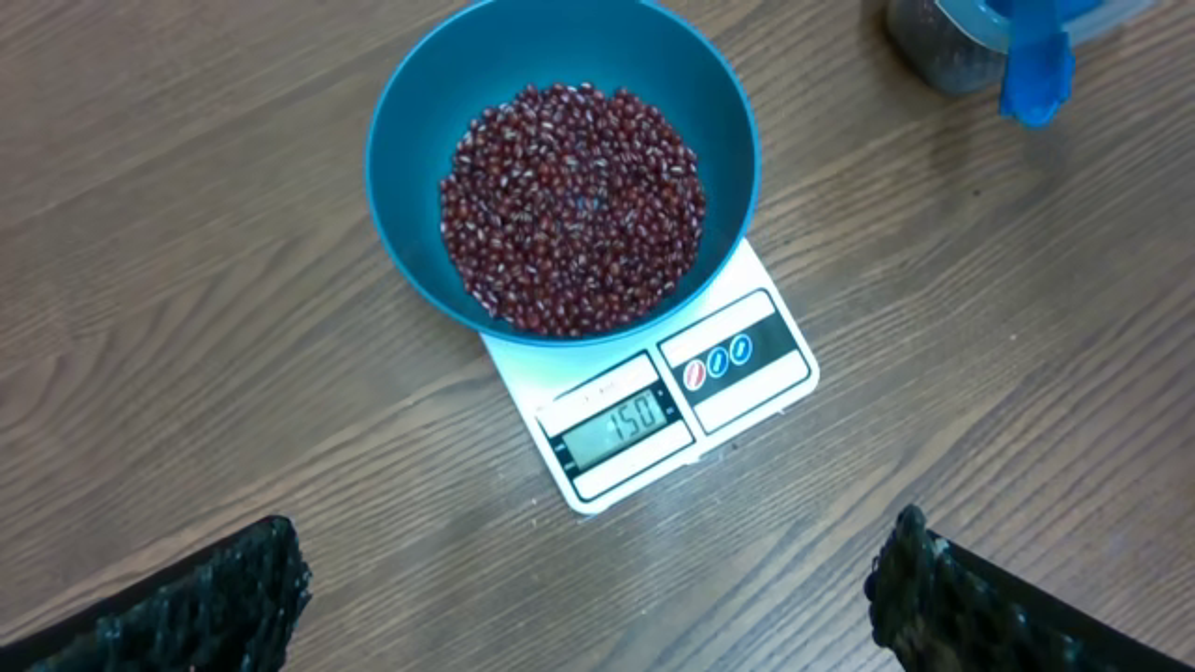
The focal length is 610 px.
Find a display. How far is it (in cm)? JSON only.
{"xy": [617, 420], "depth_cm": 32.0}
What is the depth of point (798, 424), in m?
0.335
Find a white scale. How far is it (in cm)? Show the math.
Pixel: (770, 351)
Edge pixels: (530, 429), (781, 300)
Size in pixels = sqrt((781 - 530)^2 + (429 - 300)^2) = 282 px
Actual size: about 15.2 cm
Depth = focal length * actual size / size in pixels = 610 * 15.2 / 282 = 32.9 cm
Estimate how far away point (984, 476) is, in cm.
33.0
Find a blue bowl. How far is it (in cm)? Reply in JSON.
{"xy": [402, 170], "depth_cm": 28.3}
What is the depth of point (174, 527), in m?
0.322
